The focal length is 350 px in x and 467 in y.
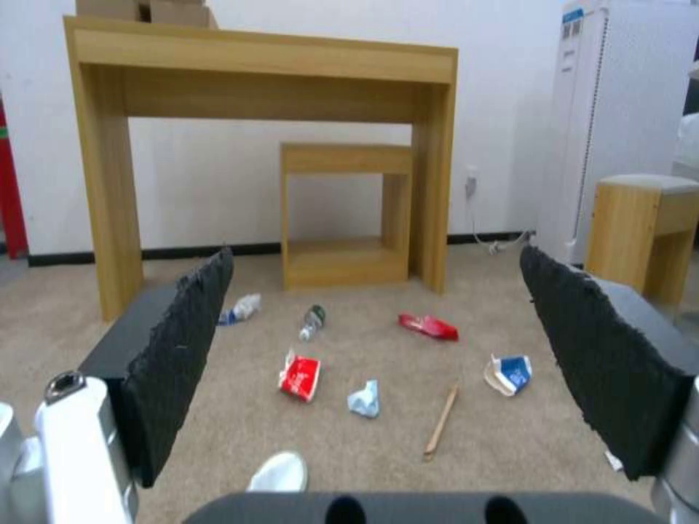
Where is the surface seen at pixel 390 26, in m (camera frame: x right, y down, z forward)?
(0.213, -0.976, 1.917)

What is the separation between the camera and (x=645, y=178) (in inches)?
57.81

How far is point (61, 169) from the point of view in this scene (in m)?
1.685

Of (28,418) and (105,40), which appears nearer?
(28,418)

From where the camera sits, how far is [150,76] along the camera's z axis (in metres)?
1.455

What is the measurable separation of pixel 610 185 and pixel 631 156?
446 mm

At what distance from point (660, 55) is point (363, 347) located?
1.765m

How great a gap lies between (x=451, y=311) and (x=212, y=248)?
1.302m

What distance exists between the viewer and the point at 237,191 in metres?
1.908

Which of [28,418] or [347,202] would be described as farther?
[347,202]

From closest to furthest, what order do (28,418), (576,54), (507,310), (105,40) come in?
(28,418)
(105,40)
(507,310)
(576,54)

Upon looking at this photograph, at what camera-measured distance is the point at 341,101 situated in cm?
166.5

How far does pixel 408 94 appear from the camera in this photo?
1.728 meters

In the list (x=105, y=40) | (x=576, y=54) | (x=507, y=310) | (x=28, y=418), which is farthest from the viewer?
(x=576, y=54)

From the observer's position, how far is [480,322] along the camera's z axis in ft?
4.425

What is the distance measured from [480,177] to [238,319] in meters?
1.648

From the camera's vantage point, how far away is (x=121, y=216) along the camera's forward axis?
1.396 m

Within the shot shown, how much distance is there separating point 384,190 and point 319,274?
58.4 cm

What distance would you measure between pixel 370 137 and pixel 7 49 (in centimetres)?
172.9

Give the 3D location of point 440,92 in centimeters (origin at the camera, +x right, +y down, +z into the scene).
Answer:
(37.3, -54.2, 147.7)

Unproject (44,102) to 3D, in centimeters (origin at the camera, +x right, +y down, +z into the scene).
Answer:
(-144.7, -56.4, 162.5)

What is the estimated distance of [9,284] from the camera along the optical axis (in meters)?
1.531

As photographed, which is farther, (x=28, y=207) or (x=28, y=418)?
(x=28, y=207)
